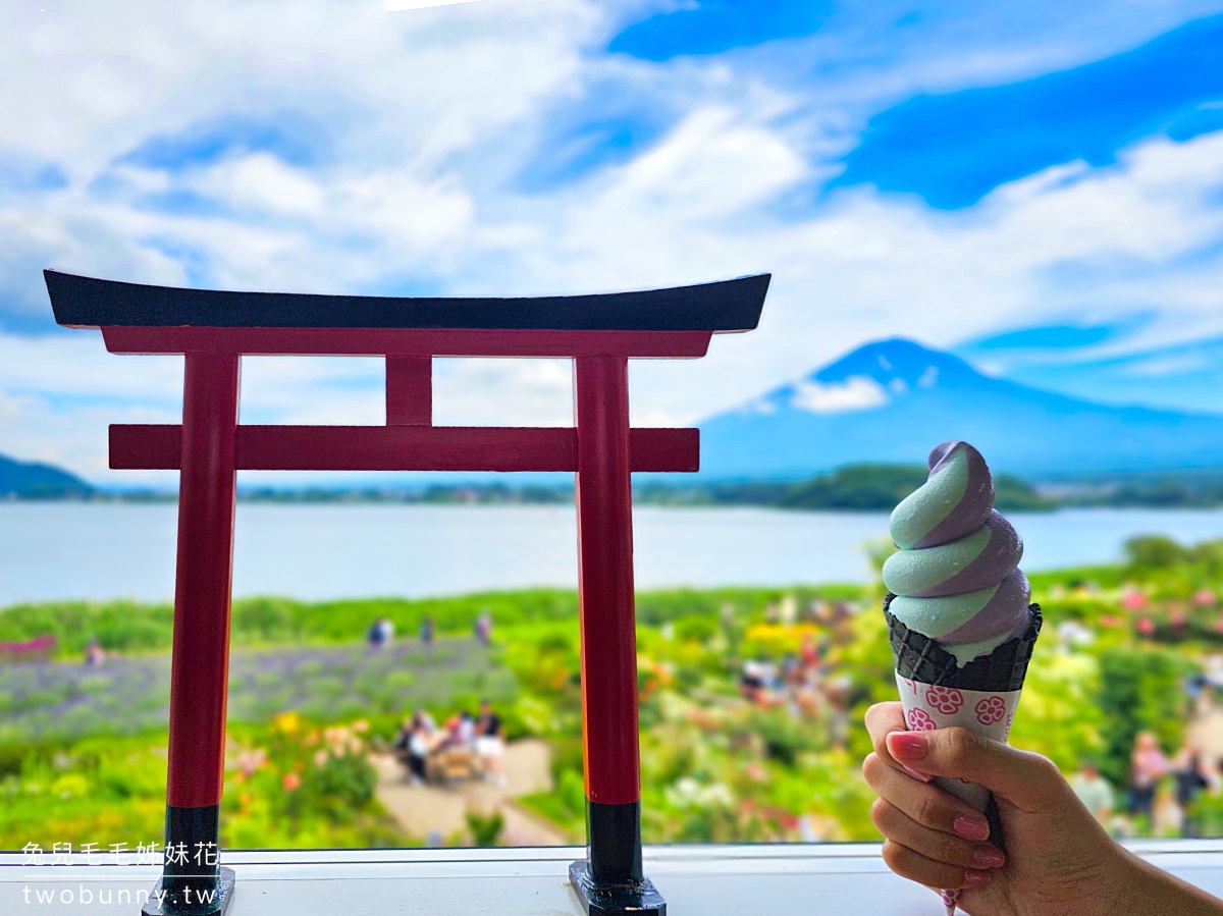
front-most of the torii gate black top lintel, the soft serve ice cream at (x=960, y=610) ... soft serve ice cream
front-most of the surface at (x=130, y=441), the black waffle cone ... black waffle cone
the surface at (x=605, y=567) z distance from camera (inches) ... 19
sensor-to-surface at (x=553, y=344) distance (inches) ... 20
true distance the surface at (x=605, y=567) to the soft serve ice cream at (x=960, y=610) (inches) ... 7
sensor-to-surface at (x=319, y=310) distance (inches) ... 19
